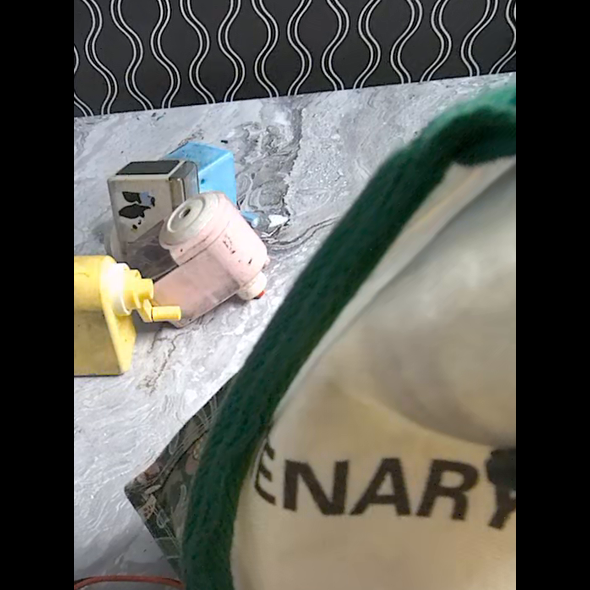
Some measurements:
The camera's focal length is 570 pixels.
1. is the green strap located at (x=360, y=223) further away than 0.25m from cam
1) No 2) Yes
1
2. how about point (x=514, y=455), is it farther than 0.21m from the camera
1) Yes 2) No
2
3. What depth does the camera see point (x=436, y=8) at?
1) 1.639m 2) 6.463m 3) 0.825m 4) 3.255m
3
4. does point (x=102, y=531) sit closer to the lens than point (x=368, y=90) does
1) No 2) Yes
2
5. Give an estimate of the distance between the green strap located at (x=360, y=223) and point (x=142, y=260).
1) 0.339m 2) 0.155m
1
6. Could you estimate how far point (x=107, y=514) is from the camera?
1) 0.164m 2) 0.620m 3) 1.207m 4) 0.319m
4
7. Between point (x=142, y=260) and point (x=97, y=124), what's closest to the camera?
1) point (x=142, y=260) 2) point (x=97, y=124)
1
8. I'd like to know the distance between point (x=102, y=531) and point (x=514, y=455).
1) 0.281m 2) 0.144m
1
